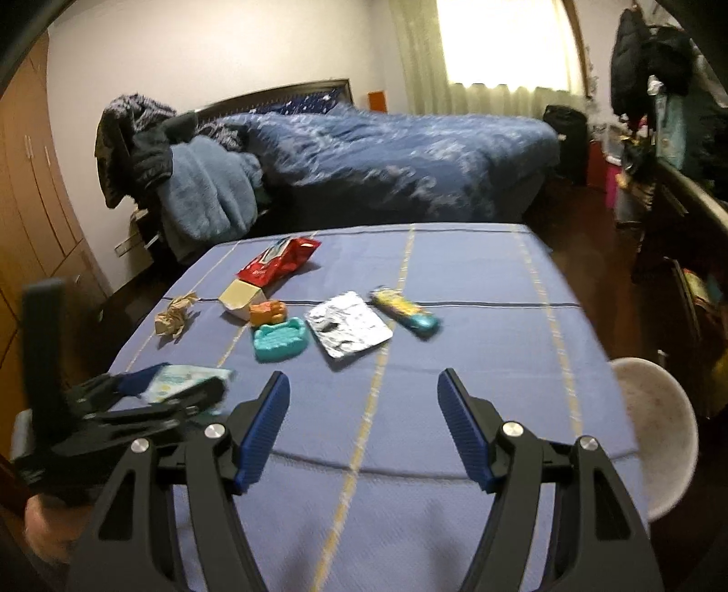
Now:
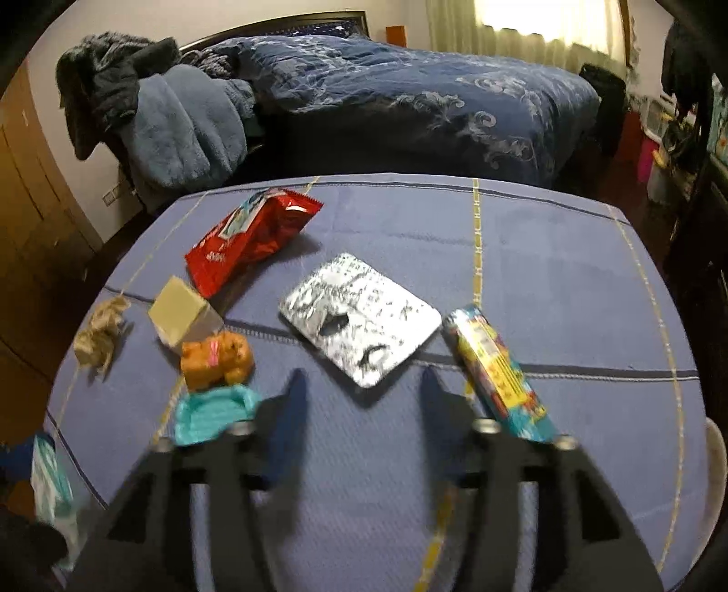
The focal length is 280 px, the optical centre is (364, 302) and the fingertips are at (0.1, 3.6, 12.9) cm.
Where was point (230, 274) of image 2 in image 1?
[269, 280]
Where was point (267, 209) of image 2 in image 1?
[291, 245]
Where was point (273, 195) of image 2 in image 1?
[293, 238]
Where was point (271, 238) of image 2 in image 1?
[293, 261]
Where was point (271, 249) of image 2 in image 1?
[293, 268]
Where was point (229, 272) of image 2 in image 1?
[269, 278]
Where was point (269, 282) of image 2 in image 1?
[292, 283]
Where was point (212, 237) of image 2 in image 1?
[255, 263]
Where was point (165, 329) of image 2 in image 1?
[232, 303]
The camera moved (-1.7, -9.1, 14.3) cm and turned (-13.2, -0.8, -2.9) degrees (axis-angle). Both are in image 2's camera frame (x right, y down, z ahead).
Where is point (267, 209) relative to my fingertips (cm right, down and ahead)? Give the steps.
Same point in image 1: (291, 245)
Lens distortion: small
Without the rotation = (291, 245) rotated by (13.2, 0.8, 2.9) degrees = (294, 170)
Parallax in y = 170 - 209 = -39 px
Pixels from centre = 170 - 302 = -132 px
Depth = (focal length * move down - pixels from centre * move ahead) / parallax = (280 * (-9.1) - (-132) * 14.3) / (-39) = (-2548 - (-1887.6)) / (-39) = -660.4 / (-39) = 16.9 cm
Right of the camera ≈ -6.4 cm
Down from the camera ≈ -6.1 cm
From the fingertips = (right, down, depth) - fingertips = (-6.4, -6.1, 16.9) - (0.1, 3.6, 12.9) = (-6.5, -9.7, 4.0) cm
If I closed now, would that point be between the fingertips? no
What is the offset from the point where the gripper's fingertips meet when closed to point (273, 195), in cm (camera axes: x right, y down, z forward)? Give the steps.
Same point in image 1: (293, 238)
Lens distortion: too large to triangulate
Estimated depth ≈ 18.2 cm
Right of the camera ≈ -6.5 cm
Down from the camera ≈ -7.7 cm
From the fingertips = (right, down, depth) - fingertips = (-6.5, -7.7, 18.2) - (0.1, 3.6, 12.9) = (-6.6, -11.3, 5.3) cm
If I closed now, would that point be between the fingertips? no
